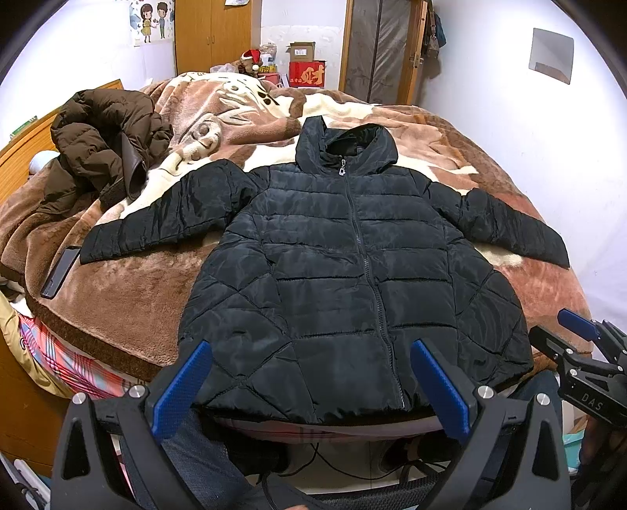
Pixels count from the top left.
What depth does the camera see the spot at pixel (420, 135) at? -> 78.6 cm
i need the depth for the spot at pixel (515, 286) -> 36.2 cm
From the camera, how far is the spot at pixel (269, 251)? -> 36.1 cm
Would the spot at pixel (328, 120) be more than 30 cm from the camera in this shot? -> Yes
